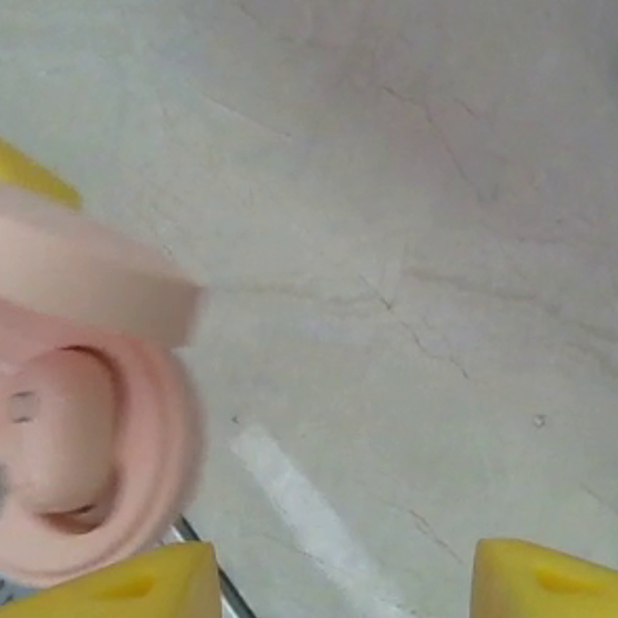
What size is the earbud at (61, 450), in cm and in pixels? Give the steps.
Actual size ≈ 2.1 cm
Edges: (61, 350), (61, 514)
Size in the image = 514 - 350 = 164 px
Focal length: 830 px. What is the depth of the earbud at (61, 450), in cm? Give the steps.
Depth = focal length · actual size / size in the image = 830 · 2.1 / 164 = 10.6 cm
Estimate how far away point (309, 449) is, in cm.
39.9
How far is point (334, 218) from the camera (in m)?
0.421
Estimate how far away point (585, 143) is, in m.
0.377
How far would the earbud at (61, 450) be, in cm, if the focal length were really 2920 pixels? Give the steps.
Depth = focal length · actual size / size in the image = 2920 · 2.1 / 164 = 37.4 cm
